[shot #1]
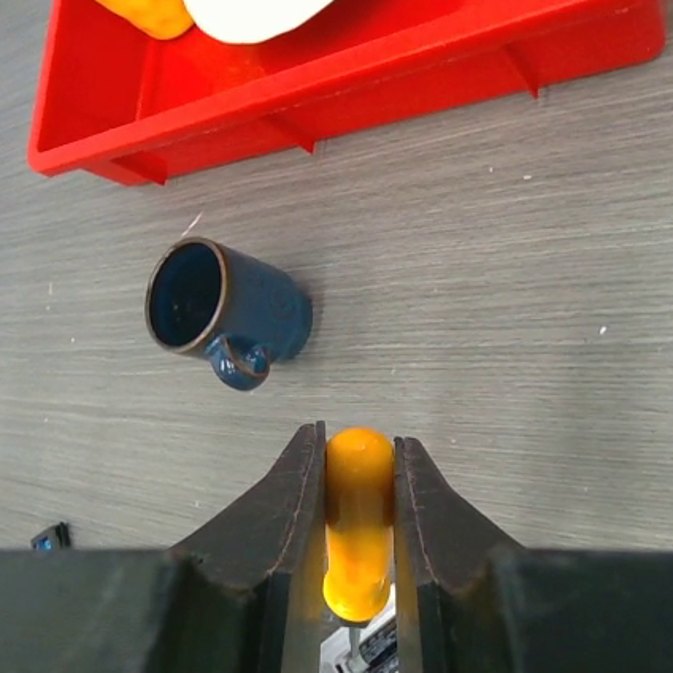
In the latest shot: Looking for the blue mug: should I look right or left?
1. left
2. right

1. left

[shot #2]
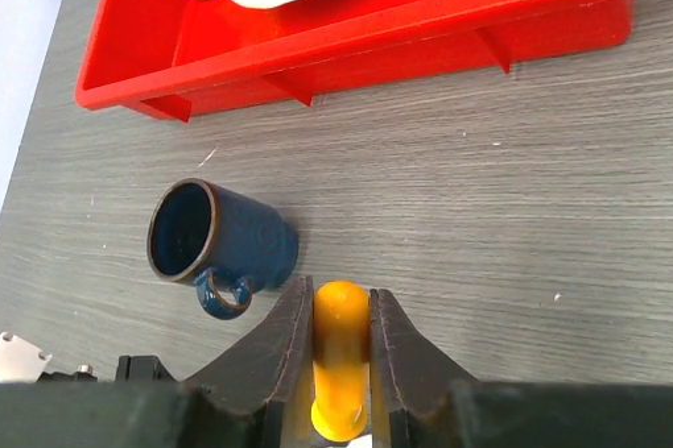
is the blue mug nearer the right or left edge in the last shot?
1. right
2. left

2. left

